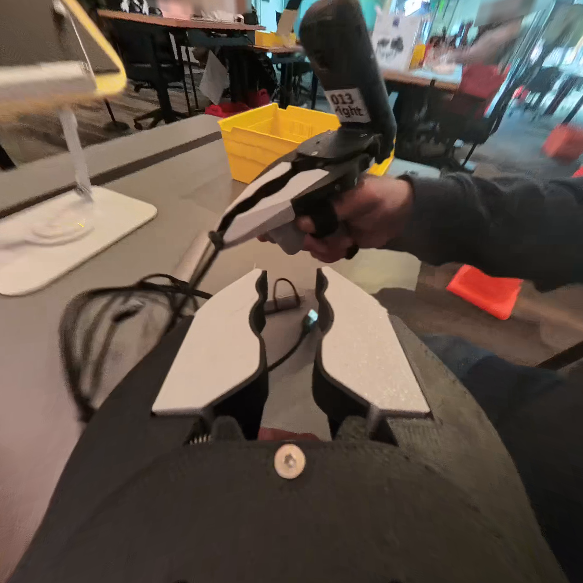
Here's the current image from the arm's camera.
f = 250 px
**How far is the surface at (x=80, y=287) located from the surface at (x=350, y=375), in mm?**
about 355 millimeters

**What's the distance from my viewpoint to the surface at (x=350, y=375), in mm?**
about 70 millimeters

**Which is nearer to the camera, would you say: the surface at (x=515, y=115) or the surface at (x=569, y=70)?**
the surface at (x=569, y=70)

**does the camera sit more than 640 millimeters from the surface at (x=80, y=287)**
no

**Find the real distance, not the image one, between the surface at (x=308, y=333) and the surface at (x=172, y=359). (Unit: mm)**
about 210 millimeters

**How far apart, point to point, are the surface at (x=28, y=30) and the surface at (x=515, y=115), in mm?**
about 6613 millimeters

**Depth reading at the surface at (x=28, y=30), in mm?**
about 262 millimeters

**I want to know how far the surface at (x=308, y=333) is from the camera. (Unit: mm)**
about 276 millimeters

